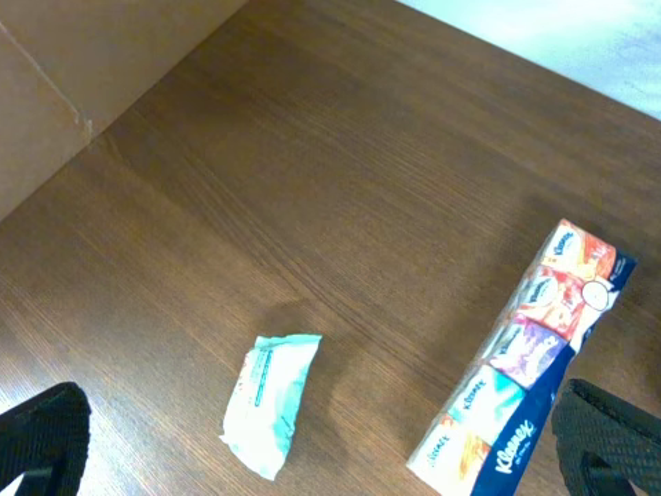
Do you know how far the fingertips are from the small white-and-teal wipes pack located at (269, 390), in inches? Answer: 12.4 inches
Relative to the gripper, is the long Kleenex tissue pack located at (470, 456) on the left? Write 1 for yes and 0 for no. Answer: 0
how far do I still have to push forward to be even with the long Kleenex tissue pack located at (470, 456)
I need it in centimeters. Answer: 17.0 centimeters
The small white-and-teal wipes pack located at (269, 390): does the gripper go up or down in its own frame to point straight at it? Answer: down
